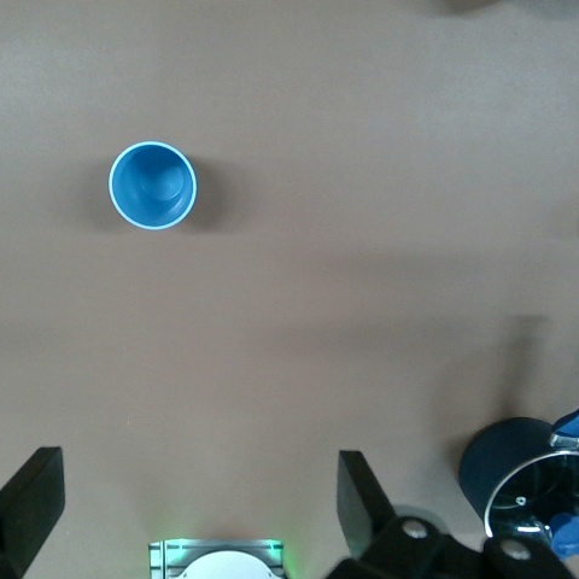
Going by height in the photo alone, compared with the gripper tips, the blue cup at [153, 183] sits higher.
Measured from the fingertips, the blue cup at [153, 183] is 16.1 inches away.
